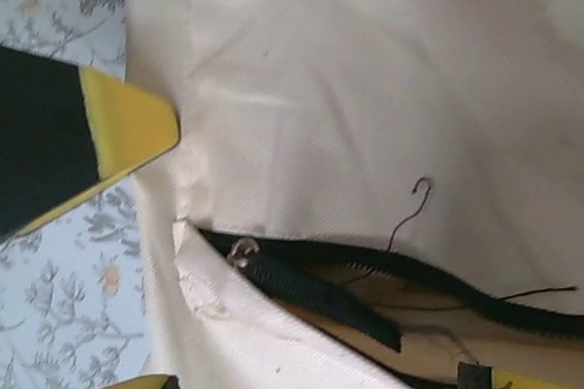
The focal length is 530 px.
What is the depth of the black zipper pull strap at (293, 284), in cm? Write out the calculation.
Actual size ~ 6.1 cm
Endpoints: (231, 250), (400, 344)
Size in the image = sqrt((400 - 231)**2 + (344 - 250)**2) = 193 px
Distance from the camera = focal length * actual size / size in the image = 530 * 6.1 / 193 = 16.8 cm
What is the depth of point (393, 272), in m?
0.163
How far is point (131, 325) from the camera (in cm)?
30.5
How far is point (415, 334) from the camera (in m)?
0.161
